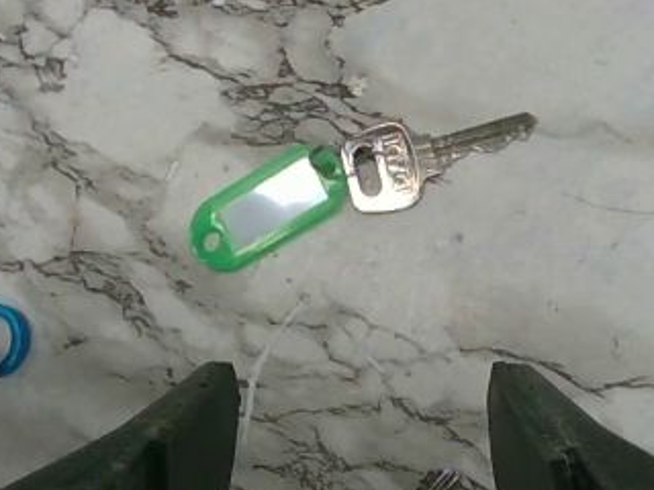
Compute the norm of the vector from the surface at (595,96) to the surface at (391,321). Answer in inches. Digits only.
3.2
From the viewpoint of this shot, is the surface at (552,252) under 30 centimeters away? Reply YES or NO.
YES
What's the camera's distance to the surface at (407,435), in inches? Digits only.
8.0
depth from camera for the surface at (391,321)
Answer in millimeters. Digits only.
212
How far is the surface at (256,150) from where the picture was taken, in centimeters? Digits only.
23.4
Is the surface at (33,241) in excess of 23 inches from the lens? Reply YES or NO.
NO
